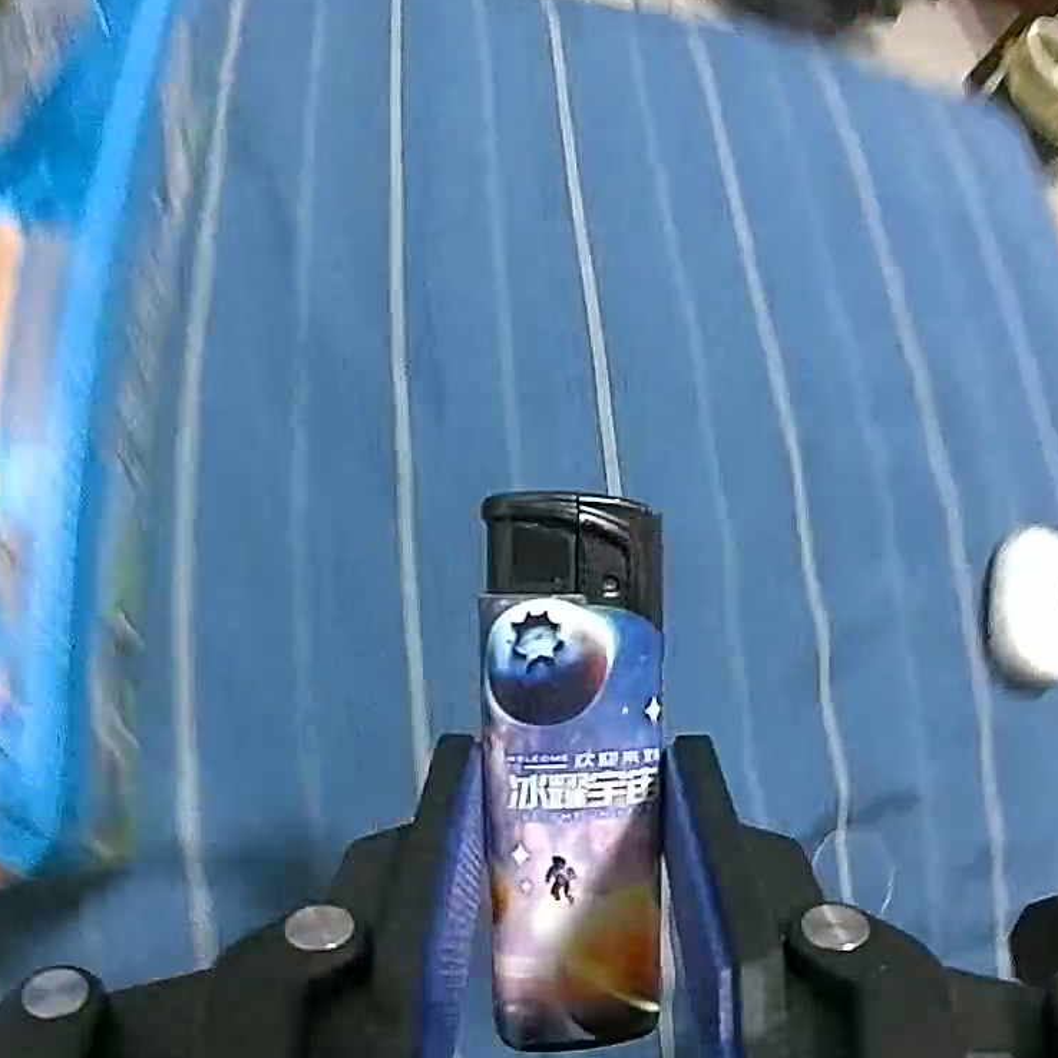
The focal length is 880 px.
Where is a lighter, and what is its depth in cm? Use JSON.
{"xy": [572, 607], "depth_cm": 11.3}
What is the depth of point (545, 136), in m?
0.33
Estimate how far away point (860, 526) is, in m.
0.31
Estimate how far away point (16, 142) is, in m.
0.23
